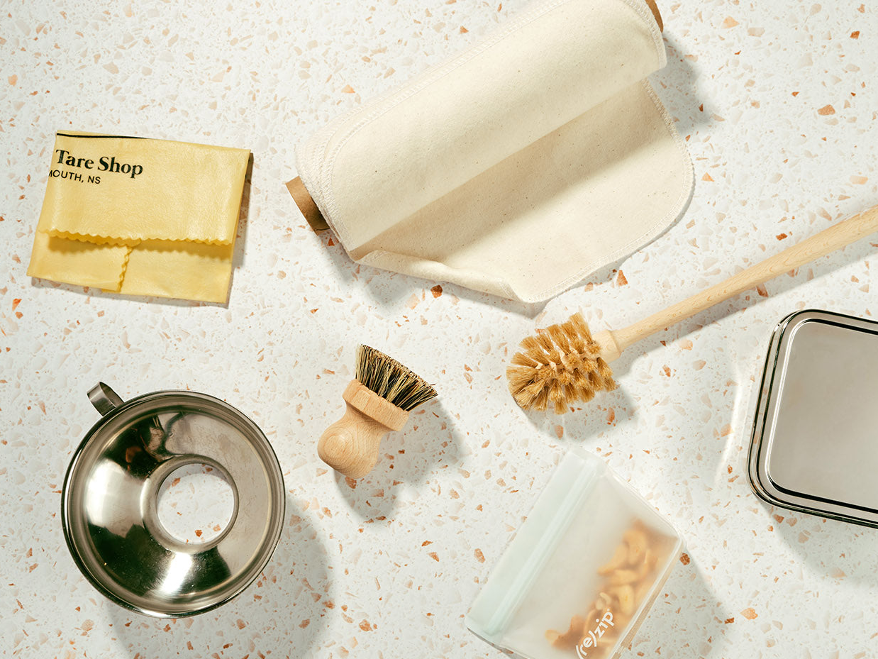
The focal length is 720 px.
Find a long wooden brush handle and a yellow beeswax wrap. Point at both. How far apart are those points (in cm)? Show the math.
Long wooden brush handle: at (796, 255), depth ≈ 45.1 cm
Yellow beeswax wrap: at (141, 216), depth ≈ 46.6 cm
Gap across the image ≈ 41.7 cm
Depth gap = 46.6 - 45.1 = 1.5 cm
Straight-line distance = sqrt(gap across the image^2 + depth gap^2) = sqrt(41.7^2 + 1.5^2) = 41.7 cm
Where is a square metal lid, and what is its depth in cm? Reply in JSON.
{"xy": [861, 421], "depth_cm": 43.5}
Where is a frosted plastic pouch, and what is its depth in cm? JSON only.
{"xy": [578, 573], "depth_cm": 44.1}
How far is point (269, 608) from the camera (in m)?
0.47
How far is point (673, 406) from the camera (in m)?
0.47
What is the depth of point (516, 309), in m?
0.48
